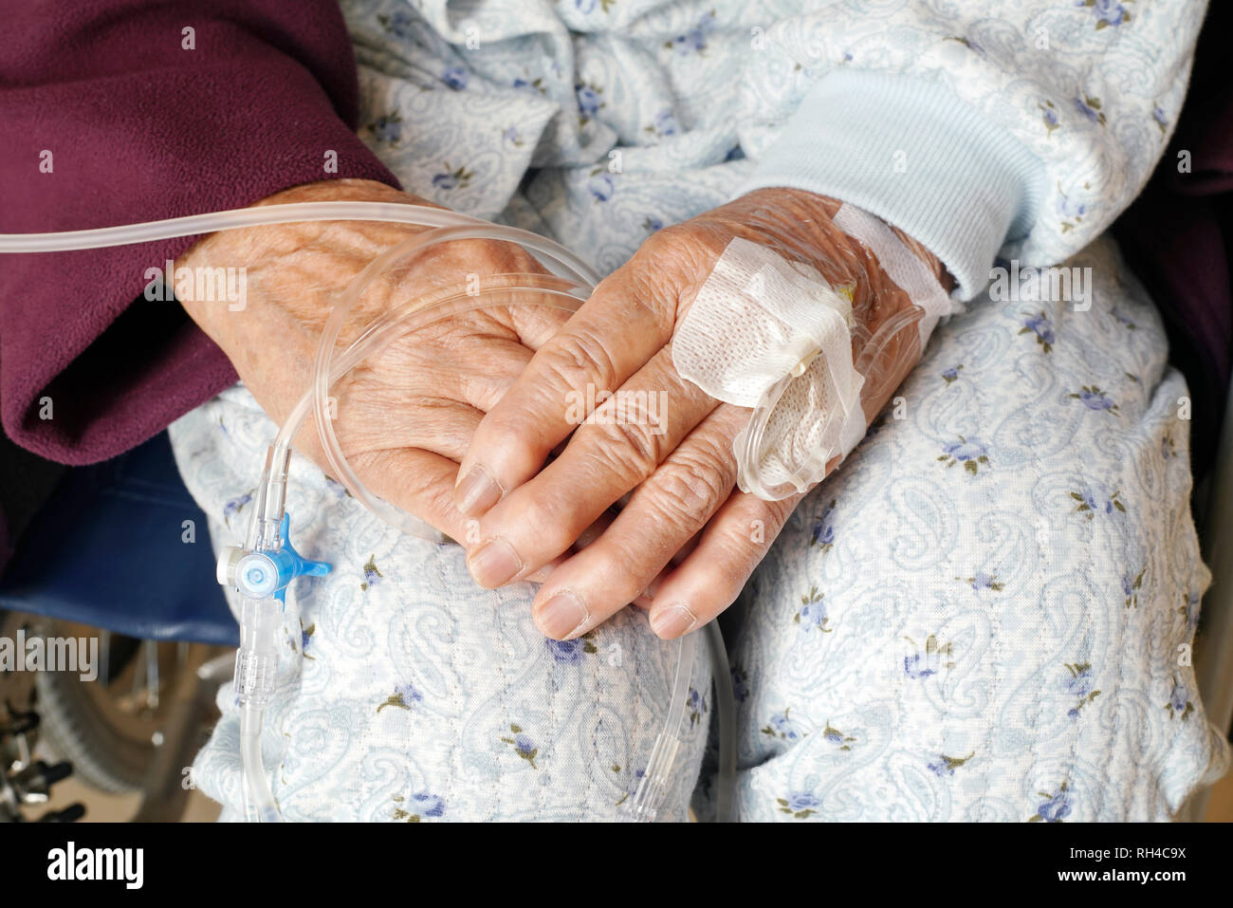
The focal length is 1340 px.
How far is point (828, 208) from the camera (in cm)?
47.4
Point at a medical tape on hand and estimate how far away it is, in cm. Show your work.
Location: (790, 353)
Opposite edges: (739, 484), (857, 210)
Span in pixels = √((857 − 739)² + (484 − 210)²) = 298 px
Real span ≈ 9.3 cm
Depth = focal length × real span ÷ span in pixels = 1340 × 9.3 ÷ 298 = 41.8 cm
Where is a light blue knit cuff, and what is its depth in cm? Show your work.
Location: (911, 165)
Opposite edges: (793, 116), (1035, 217)
Span in pixels = √((1035 − 793)² + (217 − 116)²) = 262 px
Real span ≈ 9.3 cm
Depth = focal length × real span ÷ span in pixels = 1340 × 9.3 ÷ 262 = 47.6 cm
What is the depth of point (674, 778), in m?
0.44
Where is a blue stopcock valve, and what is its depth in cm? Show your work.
Location: (267, 567)
Opposite edges: (218, 575), (328, 564)
Span in pixels = √((328 − 218)² + (575 − 564)²) = 111 px
Real span ≈ 3.4 cm
Depth = focal length × real span ÷ span in pixels = 1340 × 3.4 ÷ 111 = 41.0 cm
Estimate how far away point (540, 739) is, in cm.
41.7
